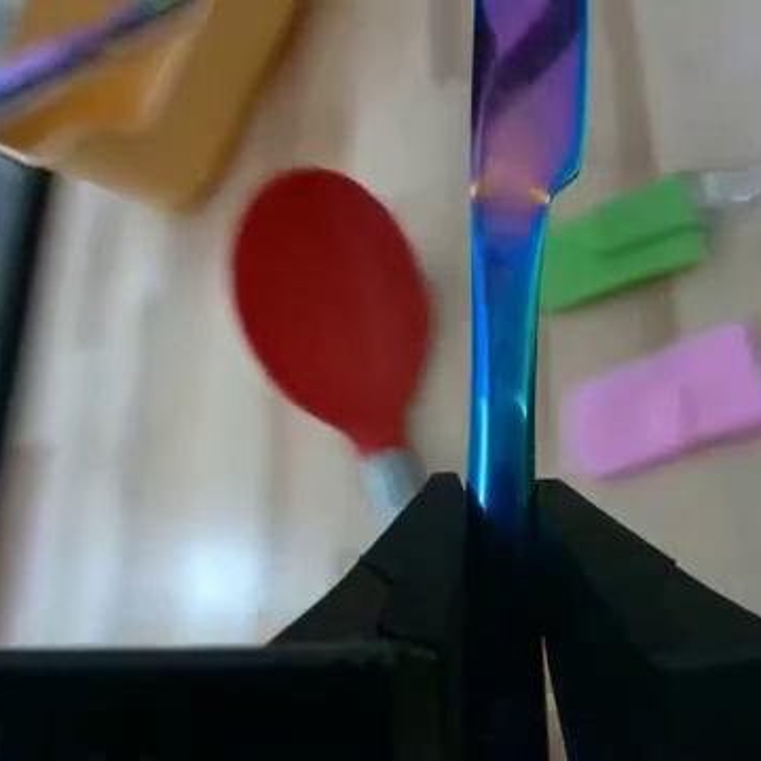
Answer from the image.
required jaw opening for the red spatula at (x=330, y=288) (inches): 2.6
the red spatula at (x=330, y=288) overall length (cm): 10.2
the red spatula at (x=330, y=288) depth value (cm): 25.5
